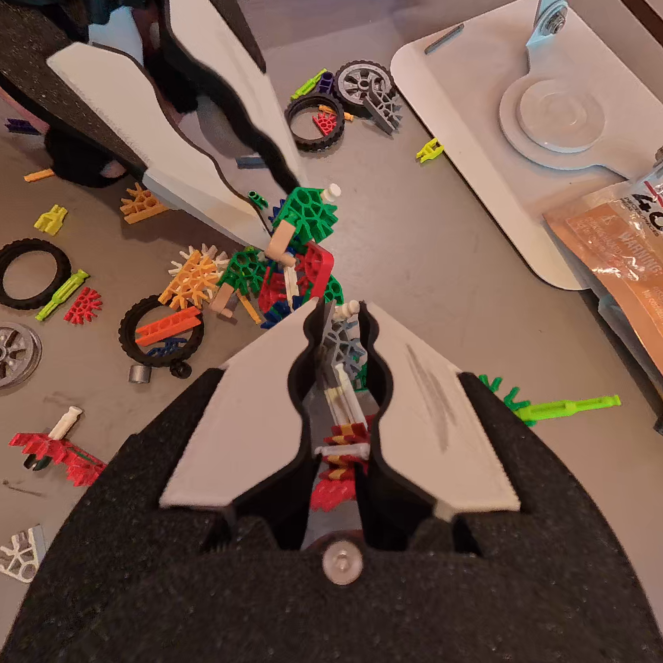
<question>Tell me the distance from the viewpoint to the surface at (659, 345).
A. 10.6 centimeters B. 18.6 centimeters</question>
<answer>B. 18.6 centimeters</answer>
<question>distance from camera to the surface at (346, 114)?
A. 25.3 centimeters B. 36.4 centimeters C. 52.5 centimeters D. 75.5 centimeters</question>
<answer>A. 25.3 centimeters</answer>
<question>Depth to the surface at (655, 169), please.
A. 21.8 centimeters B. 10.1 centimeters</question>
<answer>A. 21.8 centimeters</answer>
